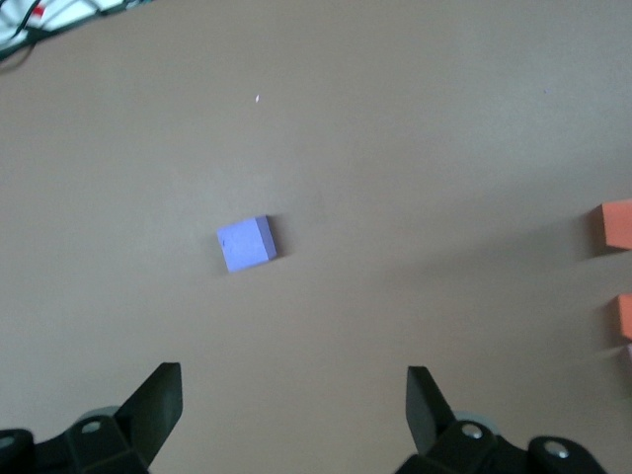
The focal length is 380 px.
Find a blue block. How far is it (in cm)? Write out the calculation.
Pixel: (247, 242)
Edge pixels: (223, 251), (272, 236)
Size in pixels = √((272 - 223)² + (251 - 236)²) = 51 px
Real size ≈ 7.2 cm
Depth = focal length · real size / size in pixels = 380 · 7.2 / 51 = 53.6 cm
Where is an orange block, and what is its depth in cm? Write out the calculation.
Pixel: (617, 212)
Edge pixels: (616, 201), (616, 247)
Size in pixels = 247 - 201 = 46 px
Real size ≈ 6.3 cm
Depth = focal length · real size / size in pixels = 380 · 6.3 / 46 = 52.0 cm
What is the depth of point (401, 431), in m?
0.587
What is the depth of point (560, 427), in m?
0.564
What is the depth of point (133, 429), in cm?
11.5
